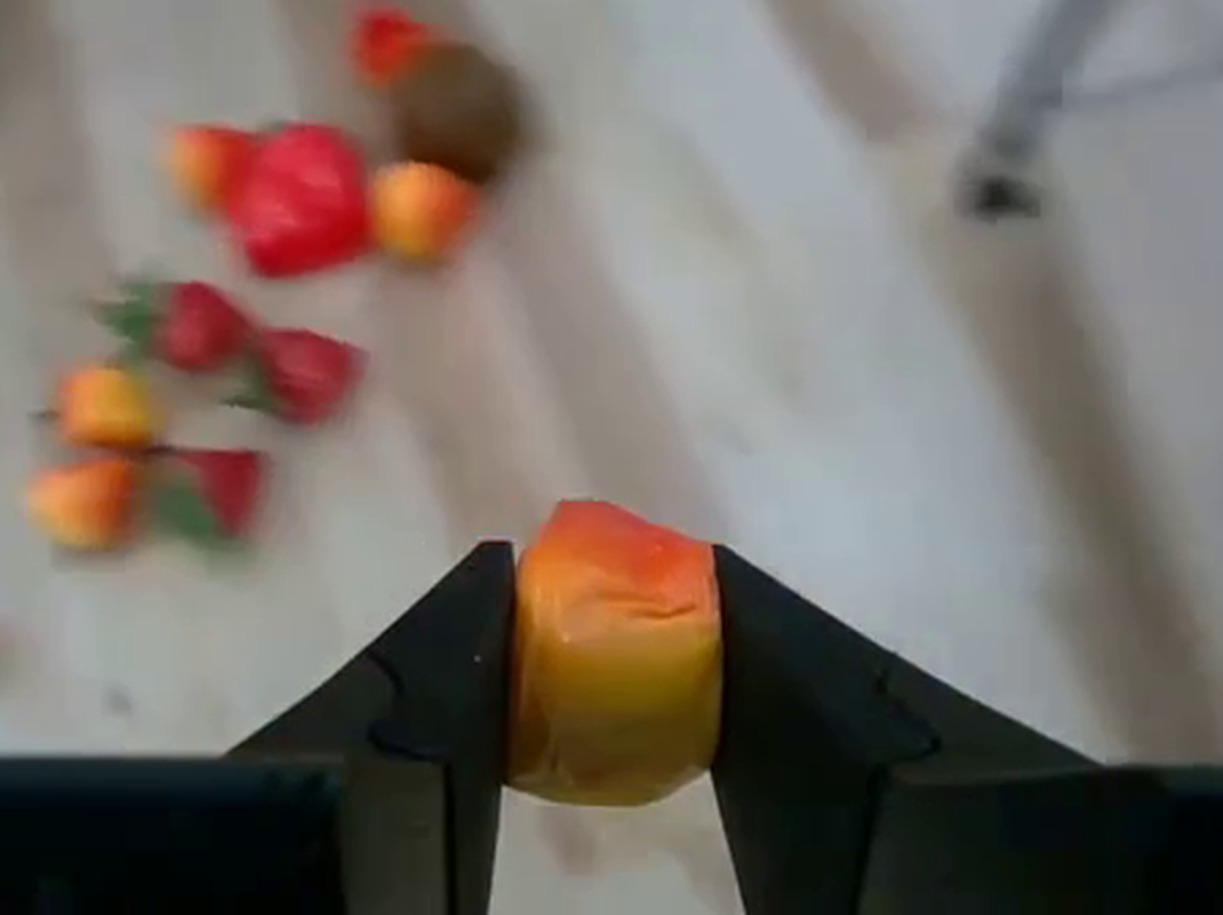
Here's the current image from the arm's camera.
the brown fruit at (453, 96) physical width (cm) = 4.9
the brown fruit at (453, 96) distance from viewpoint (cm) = 30.5
